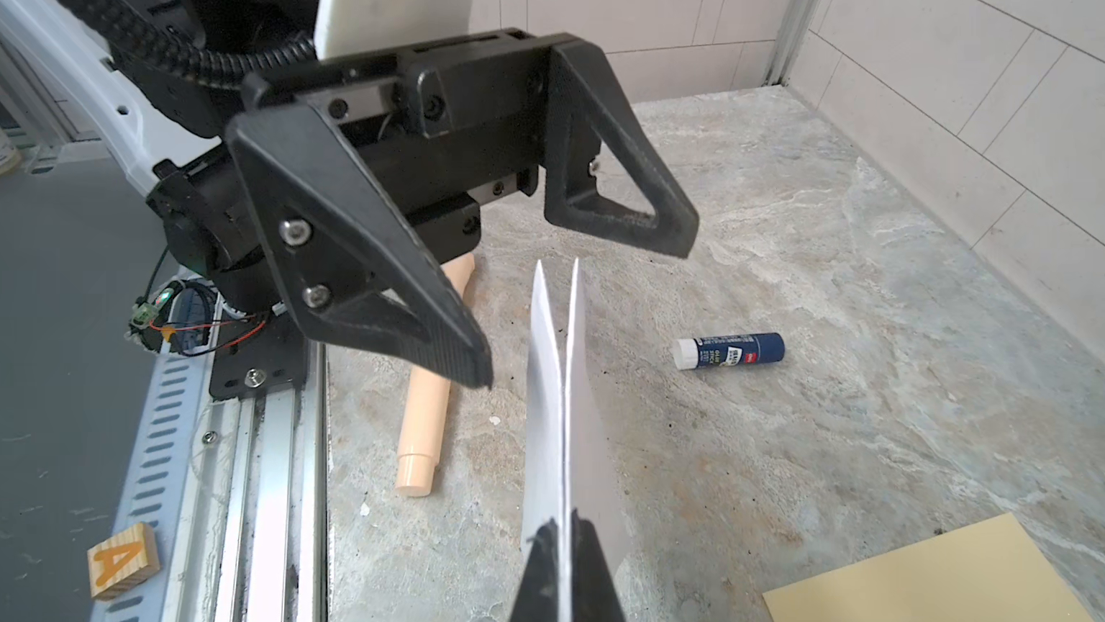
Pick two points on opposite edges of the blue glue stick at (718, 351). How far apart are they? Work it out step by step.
Physical size ≈ 10.3 cm
Edge pixels: (672, 355), (784, 347)
Size in the image = √((784 - 672)² + (355 - 347)²) = 112 px
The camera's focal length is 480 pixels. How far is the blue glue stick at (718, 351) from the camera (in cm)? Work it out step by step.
Depth = focal length × physical size / size in the image = 480 × 10.3 / 112 = 44.1 cm
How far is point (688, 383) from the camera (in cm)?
43.3
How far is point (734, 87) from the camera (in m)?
0.85
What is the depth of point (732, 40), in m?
0.79
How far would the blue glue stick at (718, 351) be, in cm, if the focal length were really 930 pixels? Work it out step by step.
Depth = focal length × physical size / size in the image = 930 × 10.3 / 112 = 85.5 cm
